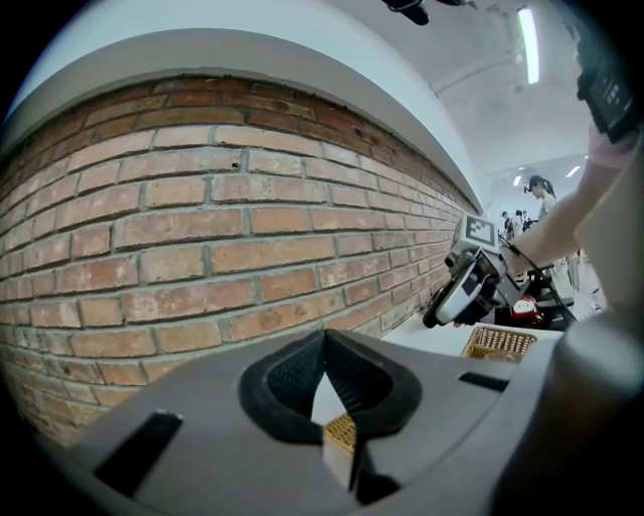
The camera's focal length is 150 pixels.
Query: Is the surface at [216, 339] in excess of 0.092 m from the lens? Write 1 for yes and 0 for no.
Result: 1
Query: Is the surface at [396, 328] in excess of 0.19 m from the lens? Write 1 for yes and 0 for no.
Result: 1
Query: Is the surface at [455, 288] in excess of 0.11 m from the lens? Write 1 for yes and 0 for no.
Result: 1
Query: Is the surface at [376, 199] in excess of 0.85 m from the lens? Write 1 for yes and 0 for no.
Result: 0
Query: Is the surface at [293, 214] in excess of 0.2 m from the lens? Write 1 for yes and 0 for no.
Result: 1
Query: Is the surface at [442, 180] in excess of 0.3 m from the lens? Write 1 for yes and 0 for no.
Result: 1
